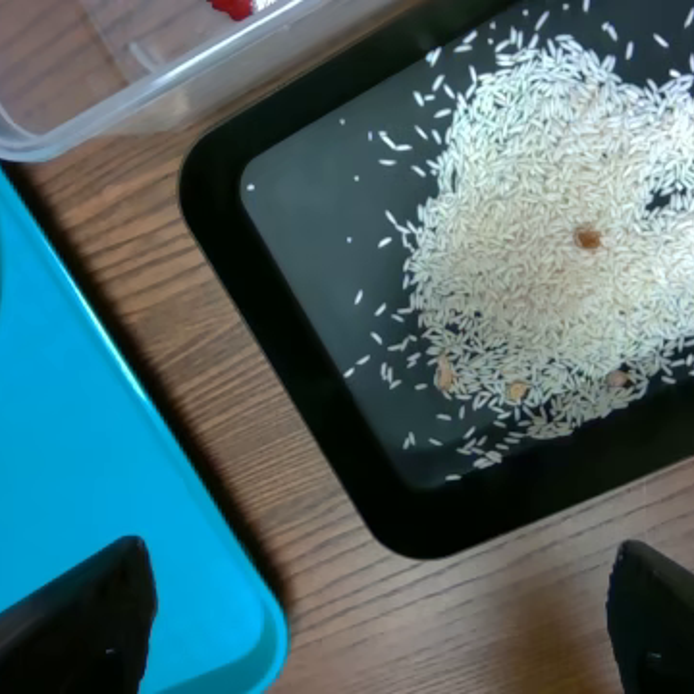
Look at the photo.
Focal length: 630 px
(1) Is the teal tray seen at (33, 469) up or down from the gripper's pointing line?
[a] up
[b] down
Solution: [b]
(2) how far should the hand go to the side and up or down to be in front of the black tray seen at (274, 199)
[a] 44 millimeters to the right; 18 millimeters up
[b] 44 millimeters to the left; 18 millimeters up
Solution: [b]
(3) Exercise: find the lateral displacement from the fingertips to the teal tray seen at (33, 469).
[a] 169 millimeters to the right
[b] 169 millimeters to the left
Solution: [b]
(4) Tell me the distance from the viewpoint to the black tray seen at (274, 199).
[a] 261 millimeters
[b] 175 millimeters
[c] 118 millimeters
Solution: [a]
